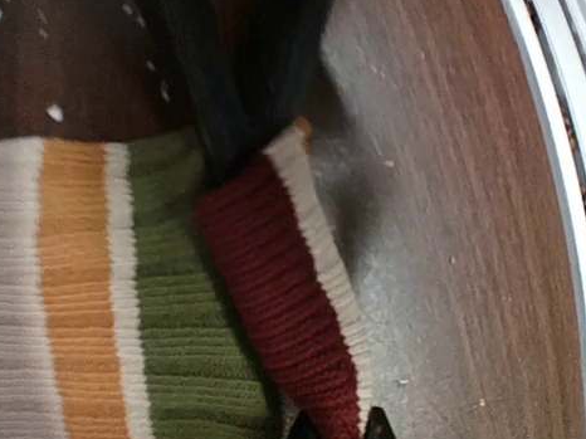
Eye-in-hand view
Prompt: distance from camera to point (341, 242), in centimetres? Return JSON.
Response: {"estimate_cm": 11.5}

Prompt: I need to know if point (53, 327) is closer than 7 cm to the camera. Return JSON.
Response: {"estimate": false}

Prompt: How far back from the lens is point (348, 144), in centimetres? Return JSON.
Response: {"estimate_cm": 11.9}

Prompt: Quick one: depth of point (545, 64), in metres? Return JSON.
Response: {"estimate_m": 0.149}

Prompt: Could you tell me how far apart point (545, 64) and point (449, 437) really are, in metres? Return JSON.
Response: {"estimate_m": 0.152}

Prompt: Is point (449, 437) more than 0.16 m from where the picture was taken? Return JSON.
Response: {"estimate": false}

